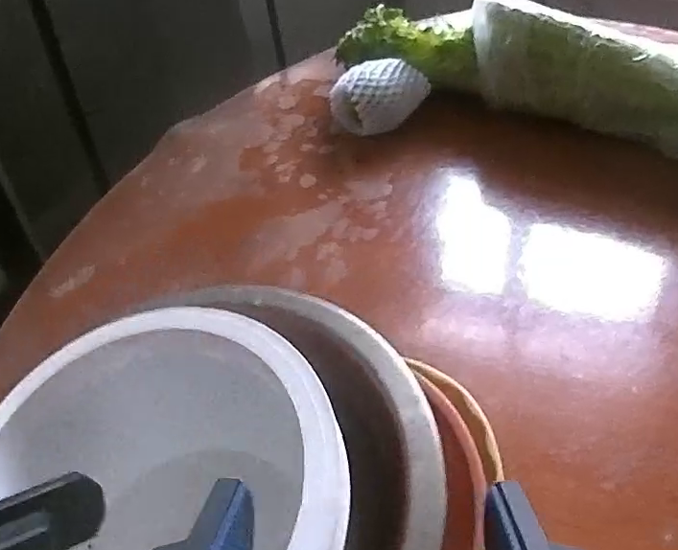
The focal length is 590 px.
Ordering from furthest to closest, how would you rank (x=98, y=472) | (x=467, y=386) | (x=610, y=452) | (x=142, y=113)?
(x=142, y=113) > (x=467, y=386) > (x=610, y=452) > (x=98, y=472)

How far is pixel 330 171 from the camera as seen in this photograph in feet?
1.25

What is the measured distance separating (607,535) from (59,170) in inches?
54.57

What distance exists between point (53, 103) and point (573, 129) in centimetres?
111.8

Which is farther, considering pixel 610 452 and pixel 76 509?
pixel 610 452

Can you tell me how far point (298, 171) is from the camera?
0.39 meters

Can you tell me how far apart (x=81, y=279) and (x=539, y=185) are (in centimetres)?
27.8

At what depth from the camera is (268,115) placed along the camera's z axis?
477mm

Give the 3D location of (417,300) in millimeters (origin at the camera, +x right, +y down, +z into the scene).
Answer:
(36, 12, 273)

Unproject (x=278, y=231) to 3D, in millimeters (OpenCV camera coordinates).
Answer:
(-34, -25, 337)

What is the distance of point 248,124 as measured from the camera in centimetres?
46.8

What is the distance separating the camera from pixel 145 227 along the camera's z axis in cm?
36.6

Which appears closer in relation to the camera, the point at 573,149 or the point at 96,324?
the point at 96,324

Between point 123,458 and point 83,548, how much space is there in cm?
3.0

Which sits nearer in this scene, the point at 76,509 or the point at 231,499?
the point at 231,499

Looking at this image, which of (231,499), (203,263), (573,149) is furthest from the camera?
(573,149)

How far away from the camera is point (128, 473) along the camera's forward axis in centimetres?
16.1

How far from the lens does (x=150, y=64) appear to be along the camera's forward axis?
3.148 ft

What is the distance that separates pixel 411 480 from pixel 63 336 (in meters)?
0.24

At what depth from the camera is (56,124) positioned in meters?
1.18

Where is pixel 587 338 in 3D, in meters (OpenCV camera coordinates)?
(0.107, 0.026, 0.238)

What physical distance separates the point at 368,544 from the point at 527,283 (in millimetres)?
189

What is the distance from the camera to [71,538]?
5.09 inches
